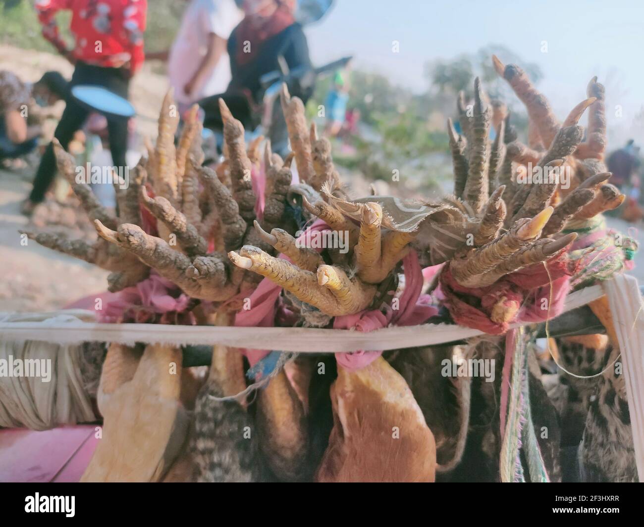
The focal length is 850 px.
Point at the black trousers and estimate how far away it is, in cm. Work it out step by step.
Pixel: (79, 119)
Edges: (35, 203), (118, 69)
Size in the image = √((118 − 35)² + (203 − 69)²) = 158 px
Physical size ≈ 88.9 cm
Distance = focal length × physical size / size in the image = 850 × 88.9 / 158 = 478.3 cm
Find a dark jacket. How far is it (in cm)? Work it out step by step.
Pixel: (254, 72)
Edges: (204, 124), (303, 31)
Size in the image = √((303 − 204)² + (124 − 31)²) = 136 px
Physical size ≈ 73.4 cm
Distance = focal length × physical size / size in the image = 850 × 73.4 / 136 = 458.8 cm
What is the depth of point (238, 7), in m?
4.985
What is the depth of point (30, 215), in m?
5.079
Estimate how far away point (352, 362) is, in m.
2.606
